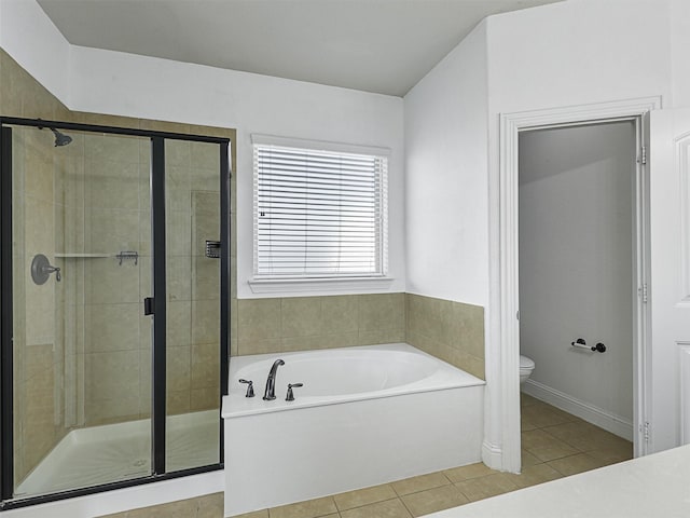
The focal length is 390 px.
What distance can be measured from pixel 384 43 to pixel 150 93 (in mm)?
1615

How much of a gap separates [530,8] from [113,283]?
8.79 ft

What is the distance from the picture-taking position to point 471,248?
8.00ft

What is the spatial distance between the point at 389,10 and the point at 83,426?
2.76m

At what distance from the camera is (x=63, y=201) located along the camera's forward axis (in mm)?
2008

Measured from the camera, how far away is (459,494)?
2.01 m

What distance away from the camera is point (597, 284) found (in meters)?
2.80

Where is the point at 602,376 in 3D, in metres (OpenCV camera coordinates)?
(1.82, 0.83, 2.79)

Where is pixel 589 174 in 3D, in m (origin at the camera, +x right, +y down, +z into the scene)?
(1.78, -0.62, 2.87)

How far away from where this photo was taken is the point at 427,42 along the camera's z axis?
254cm

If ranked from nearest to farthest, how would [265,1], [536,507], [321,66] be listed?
1. [536,507]
2. [265,1]
3. [321,66]

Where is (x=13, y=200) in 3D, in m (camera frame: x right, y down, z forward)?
(-1.54, -0.27, 1.83)

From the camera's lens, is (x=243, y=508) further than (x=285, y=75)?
No

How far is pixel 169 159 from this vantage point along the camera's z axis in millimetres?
2025

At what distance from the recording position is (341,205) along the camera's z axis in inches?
126

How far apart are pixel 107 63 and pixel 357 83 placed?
5.71ft

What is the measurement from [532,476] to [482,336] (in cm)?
79

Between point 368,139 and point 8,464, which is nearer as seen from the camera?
point 8,464

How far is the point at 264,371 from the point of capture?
2668mm

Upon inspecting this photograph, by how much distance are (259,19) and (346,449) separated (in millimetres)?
2450

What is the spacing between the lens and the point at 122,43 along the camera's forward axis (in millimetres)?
2521

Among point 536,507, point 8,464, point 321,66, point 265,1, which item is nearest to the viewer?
point 536,507
